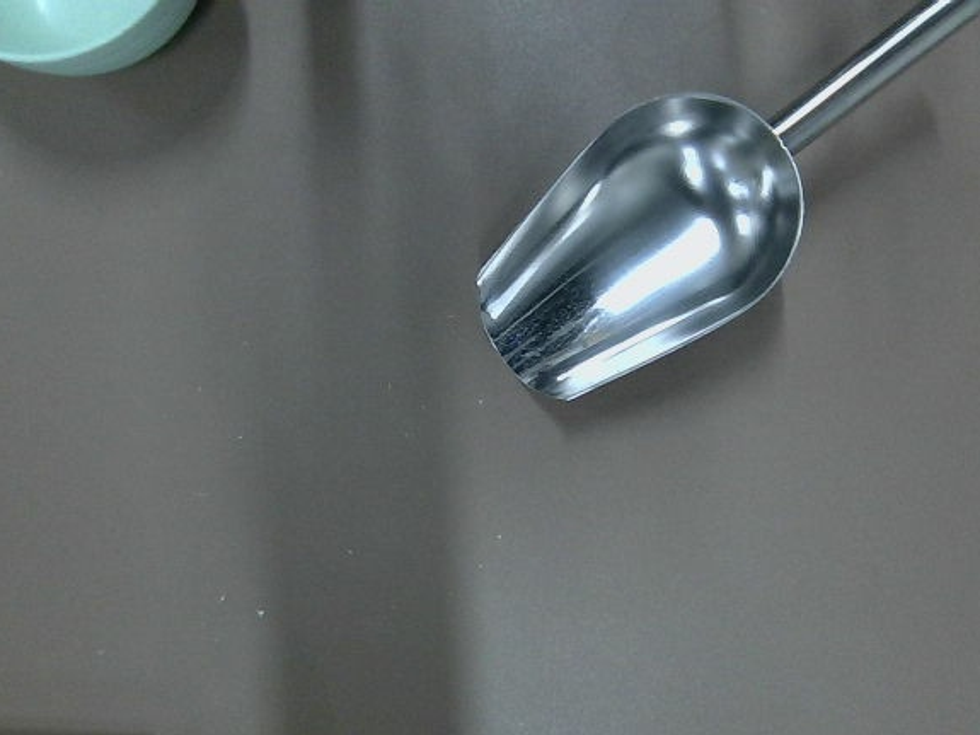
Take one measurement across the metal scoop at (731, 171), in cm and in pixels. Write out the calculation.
Physical size ≈ 8.4 cm
Opposite edges: (659, 99), (799, 239)
Size in the image = √((799 - 659)² + (239 - 99)²) = 198 px
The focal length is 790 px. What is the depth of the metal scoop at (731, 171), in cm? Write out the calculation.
Distance from the camera = focal length · physical size / size in the image = 790 · 8.4 / 198 = 33.5 cm
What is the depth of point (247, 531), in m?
0.378
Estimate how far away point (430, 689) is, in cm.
37.2
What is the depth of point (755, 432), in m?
0.369
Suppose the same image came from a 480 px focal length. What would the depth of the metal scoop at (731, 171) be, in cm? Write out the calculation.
Distance from the camera = focal length · physical size / size in the image = 480 · 8.4 / 198 = 20.4 cm
